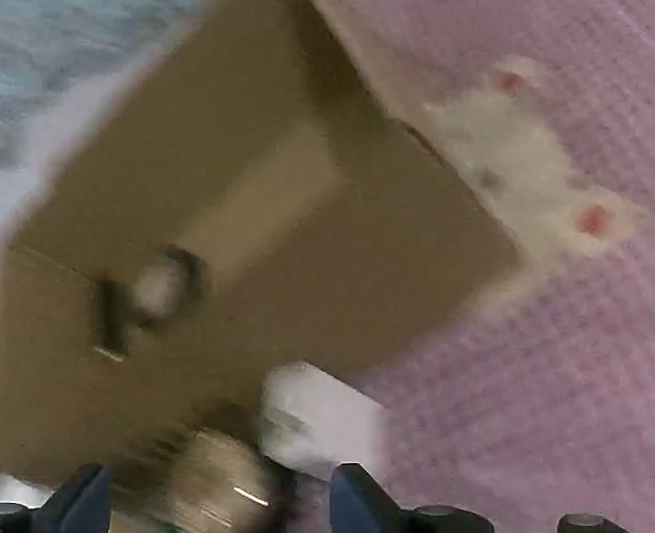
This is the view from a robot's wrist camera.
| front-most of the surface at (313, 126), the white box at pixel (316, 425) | The white box at pixel (316, 425) |
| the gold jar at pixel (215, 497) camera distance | 30.0 cm |
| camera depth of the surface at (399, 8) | 45.5 cm |
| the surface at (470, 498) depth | 26.6 cm |
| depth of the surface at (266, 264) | 25.7 cm |
